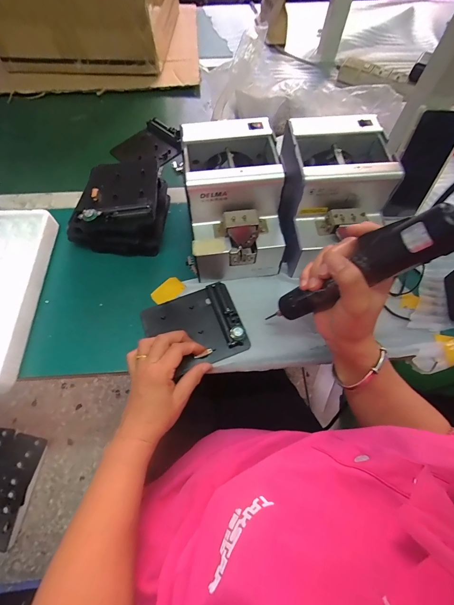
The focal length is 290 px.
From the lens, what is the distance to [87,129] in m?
0.644

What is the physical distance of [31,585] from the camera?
83.6cm

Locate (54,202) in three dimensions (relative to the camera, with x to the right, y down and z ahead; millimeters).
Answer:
(-317, -185, 538)

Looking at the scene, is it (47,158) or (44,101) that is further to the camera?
(44,101)

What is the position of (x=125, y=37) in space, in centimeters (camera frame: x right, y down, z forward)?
(-22.3, -58.3, 63.5)

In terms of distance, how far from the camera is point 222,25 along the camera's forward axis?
0.844m

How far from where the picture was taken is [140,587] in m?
0.297

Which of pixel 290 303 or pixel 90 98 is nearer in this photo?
pixel 290 303

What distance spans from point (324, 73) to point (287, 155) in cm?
42.3

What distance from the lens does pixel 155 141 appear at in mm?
603

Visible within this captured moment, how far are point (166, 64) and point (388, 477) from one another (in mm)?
929

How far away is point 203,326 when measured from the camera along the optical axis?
431 millimetres

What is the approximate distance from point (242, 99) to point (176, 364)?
51.5cm

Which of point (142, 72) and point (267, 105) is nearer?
point (267, 105)

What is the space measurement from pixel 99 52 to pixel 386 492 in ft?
3.058

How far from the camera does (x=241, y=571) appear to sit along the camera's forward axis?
0.166 metres

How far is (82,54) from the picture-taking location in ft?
2.215

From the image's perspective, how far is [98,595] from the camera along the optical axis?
244 millimetres

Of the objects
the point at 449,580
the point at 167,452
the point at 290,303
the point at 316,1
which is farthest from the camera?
the point at 316,1

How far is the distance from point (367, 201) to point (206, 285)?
0.251m

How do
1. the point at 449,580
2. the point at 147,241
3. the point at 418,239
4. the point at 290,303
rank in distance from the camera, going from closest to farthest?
the point at 449,580 → the point at 418,239 → the point at 290,303 → the point at 147,241

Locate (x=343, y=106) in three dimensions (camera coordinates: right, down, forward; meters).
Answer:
(0.200, -0.336, 0.498)

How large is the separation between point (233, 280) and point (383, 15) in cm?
82.8
